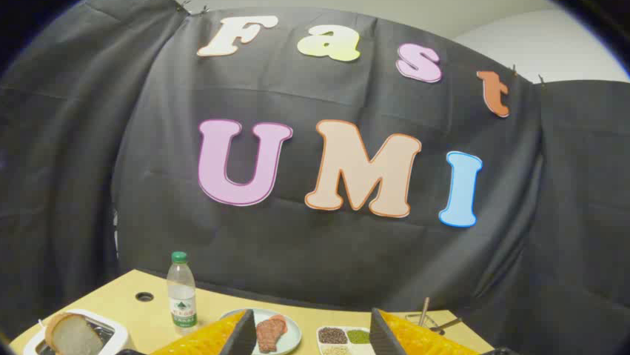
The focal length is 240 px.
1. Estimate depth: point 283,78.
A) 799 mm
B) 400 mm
A
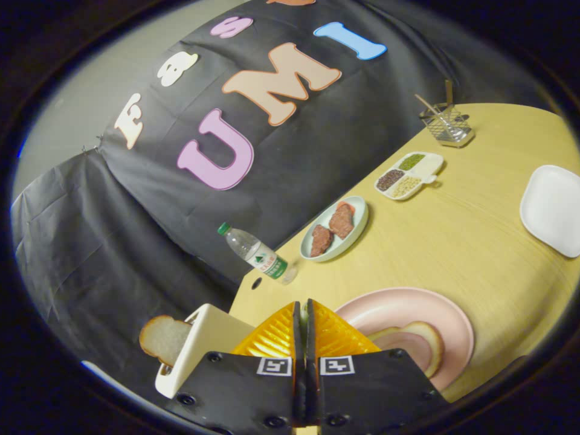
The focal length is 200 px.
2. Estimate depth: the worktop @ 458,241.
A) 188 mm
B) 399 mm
A
